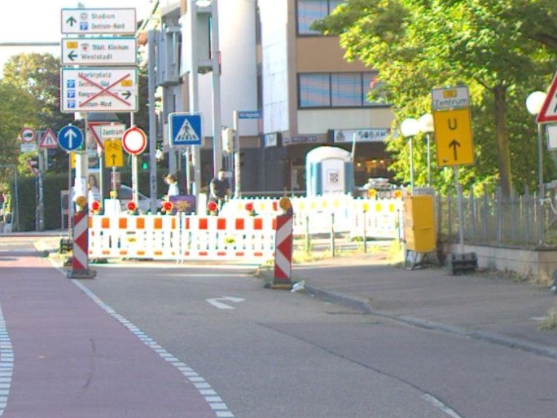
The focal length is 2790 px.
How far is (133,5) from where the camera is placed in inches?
2781

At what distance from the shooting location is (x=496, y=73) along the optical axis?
5008cm

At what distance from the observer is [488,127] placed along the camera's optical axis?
146ft

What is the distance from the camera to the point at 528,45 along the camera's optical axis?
41.3m

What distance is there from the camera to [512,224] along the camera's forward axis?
45.4 meters

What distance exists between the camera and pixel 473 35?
4119 cm

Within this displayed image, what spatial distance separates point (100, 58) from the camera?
70.5 meters

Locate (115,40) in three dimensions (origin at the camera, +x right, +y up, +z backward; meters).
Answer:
(-4.13, 4.24, -70.60)

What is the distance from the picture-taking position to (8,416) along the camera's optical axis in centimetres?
1844

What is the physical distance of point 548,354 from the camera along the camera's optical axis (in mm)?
25253
